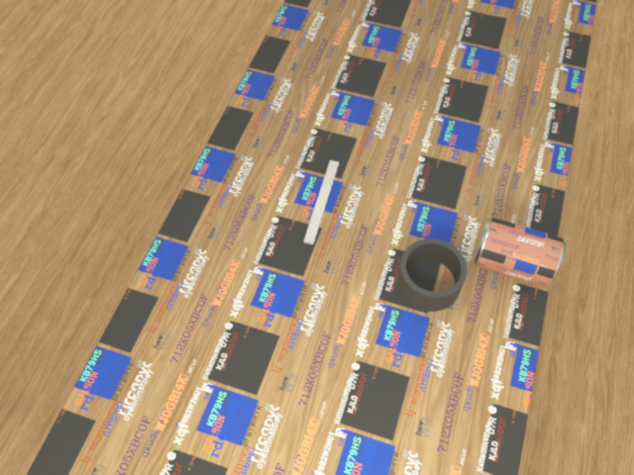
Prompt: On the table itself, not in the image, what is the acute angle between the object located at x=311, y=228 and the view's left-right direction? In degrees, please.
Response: 75

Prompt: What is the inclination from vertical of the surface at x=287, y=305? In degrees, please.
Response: 90

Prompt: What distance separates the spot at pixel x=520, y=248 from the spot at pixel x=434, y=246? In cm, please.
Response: 12

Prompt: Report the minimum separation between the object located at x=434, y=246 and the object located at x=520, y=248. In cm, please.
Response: 2

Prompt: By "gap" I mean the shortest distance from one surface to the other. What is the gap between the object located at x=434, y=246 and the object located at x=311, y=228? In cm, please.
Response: 13

